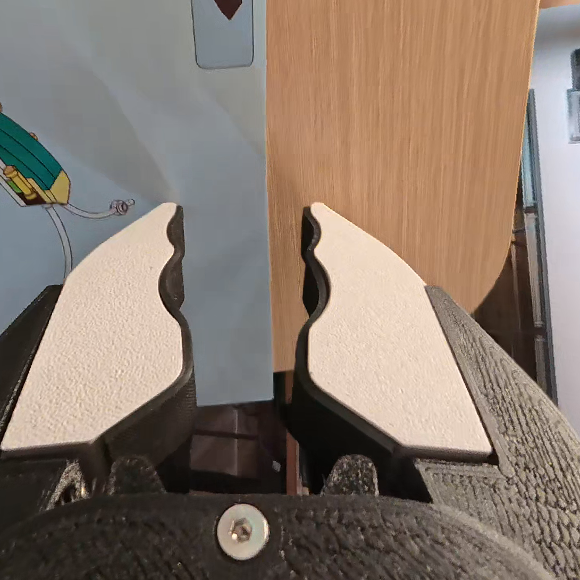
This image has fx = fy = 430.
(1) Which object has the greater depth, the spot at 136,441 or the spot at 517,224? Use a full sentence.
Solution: Of the spot at 136,441 and the spot at 517,224, the more distant from the viewpoint is the spot at 517,224.
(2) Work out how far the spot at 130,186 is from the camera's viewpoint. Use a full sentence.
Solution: Seen from the camera, the spot at 130,186 lies at a depth of 0.123 m.
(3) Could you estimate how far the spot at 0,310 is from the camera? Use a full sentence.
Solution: The spot at 0,310 lies at roughly 0.139 m from the camera.
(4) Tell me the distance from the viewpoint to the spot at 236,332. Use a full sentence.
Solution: The distance from the camera to the spot at 236,332 comes out to 0.162 m.
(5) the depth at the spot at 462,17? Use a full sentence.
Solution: The camera sees the spot at 462,17 at a depth of 0.131 m.
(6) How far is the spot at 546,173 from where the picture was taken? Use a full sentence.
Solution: As far as I can tell, the spot at 546,173 is 3.384 m from the camera.
